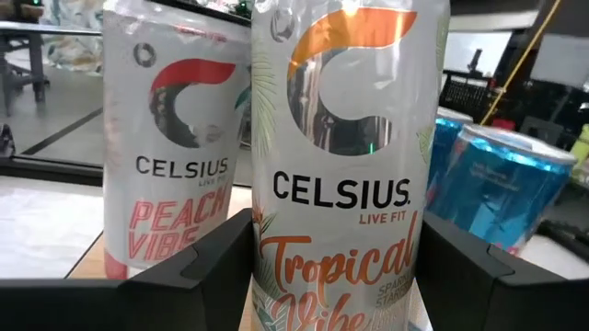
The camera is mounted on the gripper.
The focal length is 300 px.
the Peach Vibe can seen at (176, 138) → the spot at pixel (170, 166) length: 1.2 cm
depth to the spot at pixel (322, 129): 6.5 cm
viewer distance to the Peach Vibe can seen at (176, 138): 11.0 cm
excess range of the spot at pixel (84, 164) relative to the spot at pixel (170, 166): 24.3 cm
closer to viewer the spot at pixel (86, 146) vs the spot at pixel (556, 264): the spot at pixel (556, 264)
